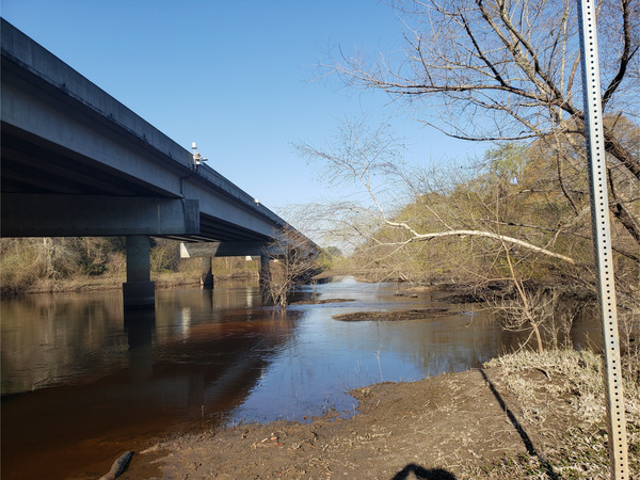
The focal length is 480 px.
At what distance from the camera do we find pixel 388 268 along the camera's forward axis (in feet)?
28.2

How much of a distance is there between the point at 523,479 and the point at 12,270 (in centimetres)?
5229

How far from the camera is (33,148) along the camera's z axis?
14.6m

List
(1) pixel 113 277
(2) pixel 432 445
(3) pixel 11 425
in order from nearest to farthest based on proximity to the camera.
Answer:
(2) pixel 432 445 → (3) pixel 11 425 → (1) pixel 113 277

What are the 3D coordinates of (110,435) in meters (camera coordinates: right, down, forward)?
(-3.67, 3.43, 8.47)

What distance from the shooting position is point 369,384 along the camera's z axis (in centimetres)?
1105

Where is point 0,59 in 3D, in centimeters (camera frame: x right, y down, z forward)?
(-704, -399, 1067)

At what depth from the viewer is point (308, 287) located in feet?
169

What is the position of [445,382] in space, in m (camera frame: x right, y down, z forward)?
(2.34, 2.66, 9.05)

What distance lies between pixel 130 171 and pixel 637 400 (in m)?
17.5

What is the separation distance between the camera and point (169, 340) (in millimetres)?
18703

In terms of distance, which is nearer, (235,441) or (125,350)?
(235,441)

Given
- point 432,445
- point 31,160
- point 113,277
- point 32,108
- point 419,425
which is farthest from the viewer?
point 113,277

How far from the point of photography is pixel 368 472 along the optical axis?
518 cm

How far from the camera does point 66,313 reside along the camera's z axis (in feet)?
96.4

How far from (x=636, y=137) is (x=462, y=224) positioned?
10.4 ft

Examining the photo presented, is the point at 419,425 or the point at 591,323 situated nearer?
the point at 419,425

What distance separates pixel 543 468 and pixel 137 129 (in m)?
17.0

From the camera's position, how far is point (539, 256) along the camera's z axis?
11.0 meters

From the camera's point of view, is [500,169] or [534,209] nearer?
[500,169]

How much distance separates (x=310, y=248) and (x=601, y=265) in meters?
10.00

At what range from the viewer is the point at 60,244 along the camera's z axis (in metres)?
49.6

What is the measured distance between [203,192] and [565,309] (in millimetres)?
19431
